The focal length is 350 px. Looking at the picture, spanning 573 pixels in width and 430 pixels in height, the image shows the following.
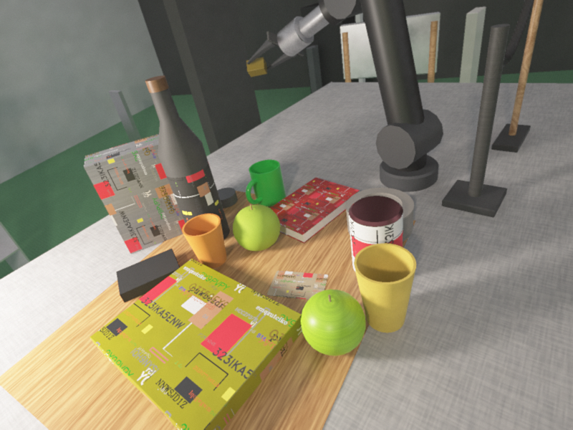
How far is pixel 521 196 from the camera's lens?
63.7 centimetres

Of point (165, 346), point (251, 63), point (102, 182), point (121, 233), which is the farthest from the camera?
point (251, 63)

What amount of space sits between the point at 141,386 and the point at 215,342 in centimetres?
9.5

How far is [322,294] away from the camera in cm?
42.7

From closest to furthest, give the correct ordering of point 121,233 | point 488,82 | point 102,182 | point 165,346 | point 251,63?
1. point 165,346
2. point 488,82
3. point 102,182
4. point 121,233
5. point 251,63

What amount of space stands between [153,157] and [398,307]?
1.552ft

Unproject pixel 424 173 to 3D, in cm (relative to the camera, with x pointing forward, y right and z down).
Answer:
(69.2, 27.2, -8.3)

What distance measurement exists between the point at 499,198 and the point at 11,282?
922 millimetres

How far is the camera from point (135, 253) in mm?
691

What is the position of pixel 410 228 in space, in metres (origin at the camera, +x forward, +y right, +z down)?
(0.588, 0.207, 0.023)

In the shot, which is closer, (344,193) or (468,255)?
(468,255)

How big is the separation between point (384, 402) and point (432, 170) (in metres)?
0.467

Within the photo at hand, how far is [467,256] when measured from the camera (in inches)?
21.17

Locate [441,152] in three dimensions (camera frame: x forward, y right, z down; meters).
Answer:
(0.824, 0.364, -0.147)

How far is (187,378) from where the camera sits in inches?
16.14

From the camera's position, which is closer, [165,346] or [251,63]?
[165,346]

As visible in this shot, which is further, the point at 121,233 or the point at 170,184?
the point at 121,233

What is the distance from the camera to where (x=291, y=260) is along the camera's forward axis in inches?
23.44

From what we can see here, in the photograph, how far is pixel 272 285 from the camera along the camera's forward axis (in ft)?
1.813

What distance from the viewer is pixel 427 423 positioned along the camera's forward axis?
35.6 cm

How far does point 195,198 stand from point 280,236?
0.168 metres

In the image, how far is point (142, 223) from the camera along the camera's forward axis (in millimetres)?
670

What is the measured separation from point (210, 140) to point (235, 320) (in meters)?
1.390
